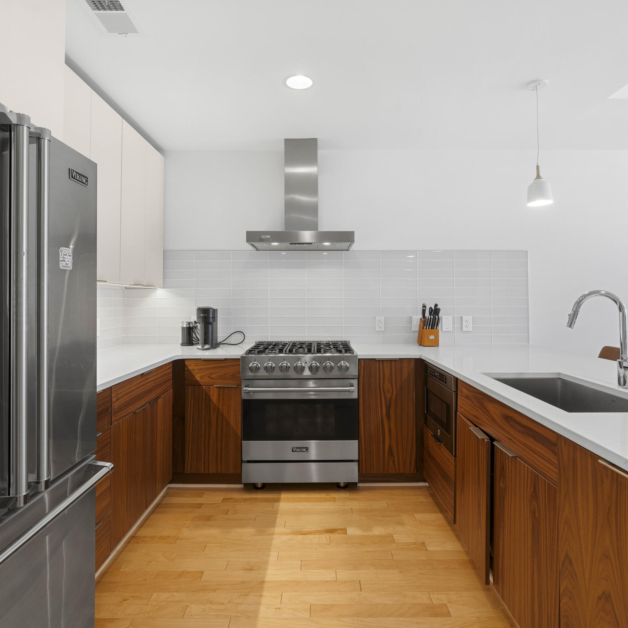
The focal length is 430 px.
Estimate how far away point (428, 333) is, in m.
3.10
